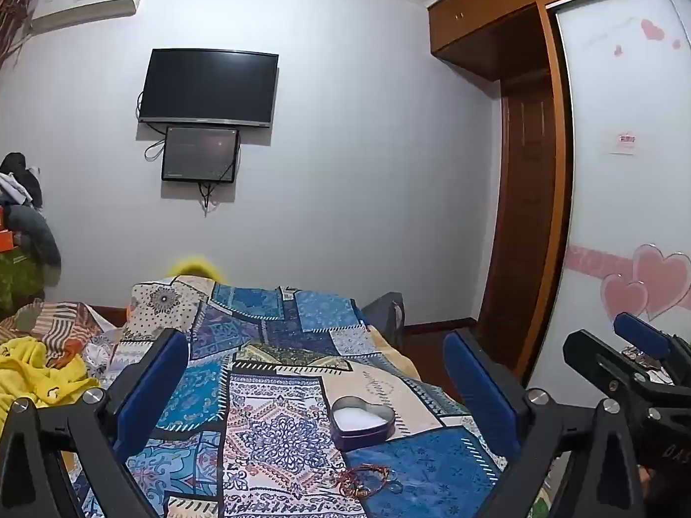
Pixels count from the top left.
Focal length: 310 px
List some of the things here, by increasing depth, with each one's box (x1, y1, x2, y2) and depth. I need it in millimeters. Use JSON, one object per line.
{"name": "red beaded bracelet", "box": [334, 463, 396, 499], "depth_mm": 302}
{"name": "black flat-screen television", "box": [139, 49, 278, 127], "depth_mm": 1368}
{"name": "black flat-screen television", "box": [162, 126, 238, 183], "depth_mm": 1428}

